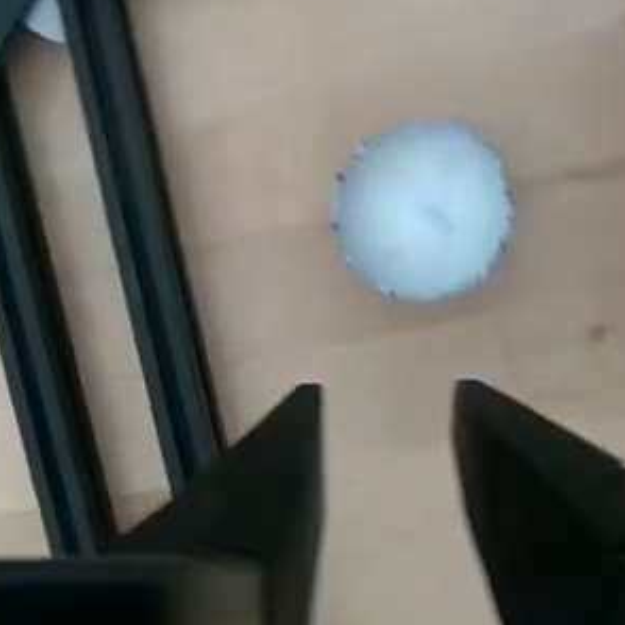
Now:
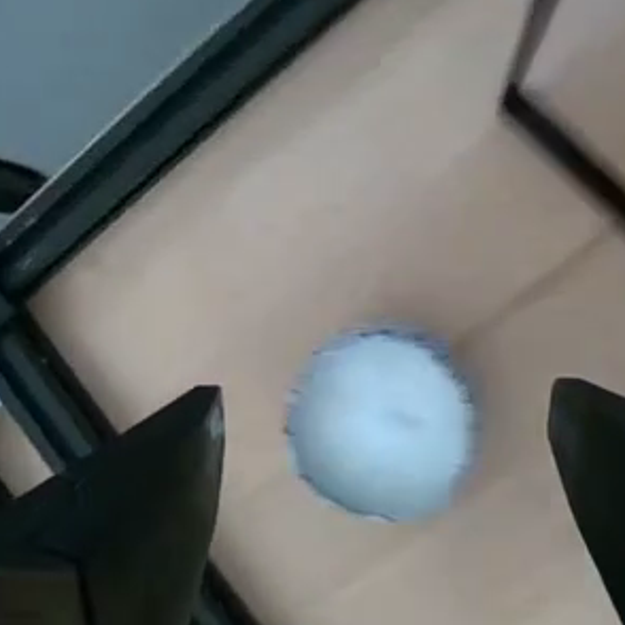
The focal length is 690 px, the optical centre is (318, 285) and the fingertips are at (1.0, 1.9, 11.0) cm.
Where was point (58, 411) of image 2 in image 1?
[120, 79]
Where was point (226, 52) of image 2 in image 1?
out of view
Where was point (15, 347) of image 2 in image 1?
out of view
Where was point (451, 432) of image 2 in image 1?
[479, 247]
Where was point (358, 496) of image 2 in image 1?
[372, 267]
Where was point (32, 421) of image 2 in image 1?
[89, 77]
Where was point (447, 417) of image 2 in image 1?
[482, 233]
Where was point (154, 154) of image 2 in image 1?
out of view
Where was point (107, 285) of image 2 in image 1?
out of view
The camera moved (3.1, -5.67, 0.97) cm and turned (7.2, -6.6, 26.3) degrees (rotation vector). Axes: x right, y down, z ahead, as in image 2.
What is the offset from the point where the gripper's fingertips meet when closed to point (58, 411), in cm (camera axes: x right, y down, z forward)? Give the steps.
Match in image 1: (120, 79)
Lens distortion: small
With the camera's turn undone = (120, 79) rotated by (-7.2, 6.6, -26.3) degrees = (157, 257)
Parallax in y = 257 − 411 = -154 px
Pixels from centre = 257 − 285 = -28 px
Depth = (focal length × move down − pixels from centre × move ahead) / parallax = (690 × (-5.67) − (-28) × 0.97) / (-154) = (-3912.3 − (-27.16)) / (-154) = -3885.14 / (-154) = 25.2 cm
Right of the camera = (x − centre x) × depth / focal length = (58 − 318) × 25.2 / 690 = -9.5 cm
Down from the camera = (y − centre y) × depth / focal length = (411 − 285) × 25.2 / 690 = 4.6 cm
Offset = (right, down, depth) − fingertips = (-9.5, 4.6, 25.2) − (1.0, 1.9, 11.0) = (-10.5, 2.7, 14.2) cm
Between the fingers? no
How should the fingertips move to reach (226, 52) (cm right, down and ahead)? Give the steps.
Match in image 1: out of view, so can't triangulate
Depth by eye ≈ 23.0 cm
Right of the camera = (x − centre x) × depth / focal length = (226 − 318) × 23.0 / 690 = -3.1 cm
Down from the camera = (y − centre y) × depth / focal length = (52 − 285) × 23.0 / 690 = -7.8 cm
Offset = (right, down, depth) − fingertips = (-3.1, -7.8, 23.0) − (1.0, 1.9, 11.0) = (-4.1, -9.7, 12.0) cm
Between the fingers? no
